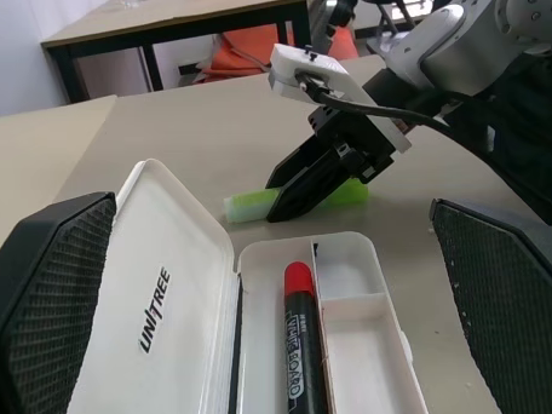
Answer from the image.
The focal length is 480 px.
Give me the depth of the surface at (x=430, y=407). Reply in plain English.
The estimated depth of the surface at (x=430, y=407) from the camera is 22.8 cm.
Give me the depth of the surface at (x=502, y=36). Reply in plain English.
The estimated depth of the surface at (x=502, y=36) from the camera is 29.6 cm.
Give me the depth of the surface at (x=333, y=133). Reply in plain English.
The estimated depth of the surface at (x=333, y=133) from the camera is 33.7 cm.
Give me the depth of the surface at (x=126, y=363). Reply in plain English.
The estimated depth of the surface at (x=126, y=363) from the camera is 18.5 cm.
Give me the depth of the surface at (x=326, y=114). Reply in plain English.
The estimated depth of the surface at (x=326, y=114) from the camera is 34.2 cm.
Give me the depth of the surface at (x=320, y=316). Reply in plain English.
The estimated depth of the surface at (x=320, y=316) from the camera is 26.5 cm.
